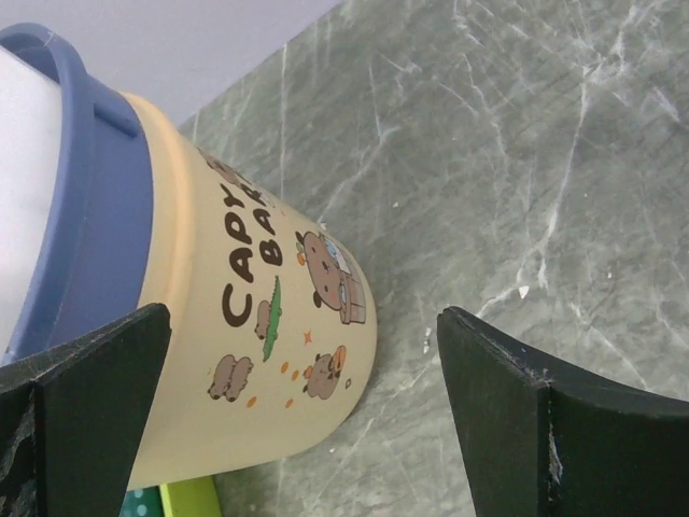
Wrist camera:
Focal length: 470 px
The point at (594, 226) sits 338mm from the camera.
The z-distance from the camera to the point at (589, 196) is 345mm.
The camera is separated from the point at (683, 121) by 328mm.
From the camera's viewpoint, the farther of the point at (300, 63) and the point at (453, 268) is the point at (300, 63).
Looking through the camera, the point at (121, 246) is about 171mm away.
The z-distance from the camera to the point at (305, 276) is 289mm.
